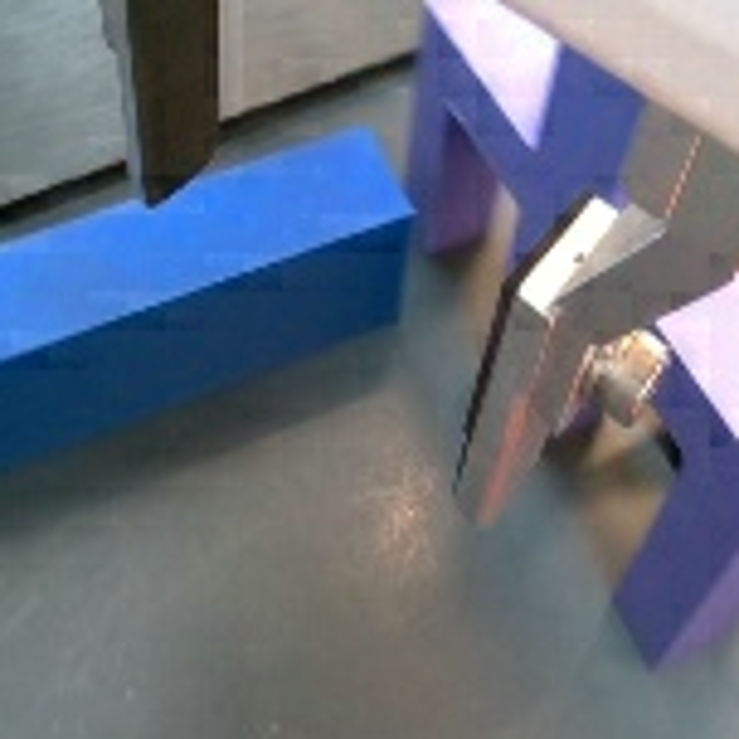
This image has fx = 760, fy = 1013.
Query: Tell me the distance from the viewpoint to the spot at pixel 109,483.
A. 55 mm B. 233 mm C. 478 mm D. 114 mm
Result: B. 233 mm
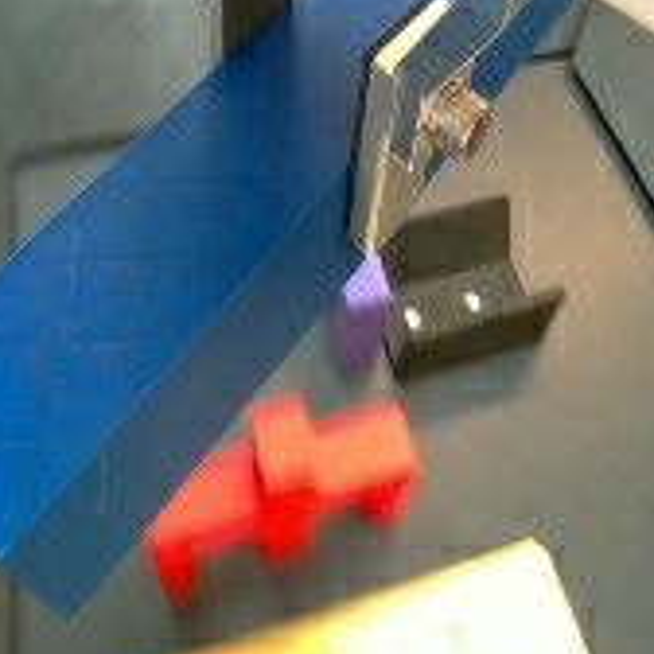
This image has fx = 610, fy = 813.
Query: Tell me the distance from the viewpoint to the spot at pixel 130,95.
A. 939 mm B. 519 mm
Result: B. 519 mm
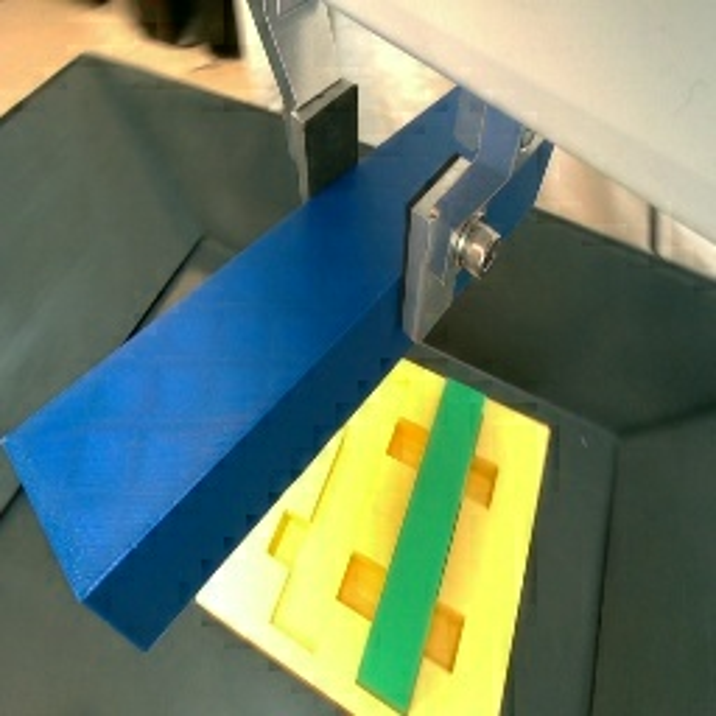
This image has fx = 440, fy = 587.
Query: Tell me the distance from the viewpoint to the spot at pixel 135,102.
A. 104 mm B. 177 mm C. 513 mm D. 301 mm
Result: C. 513 mm
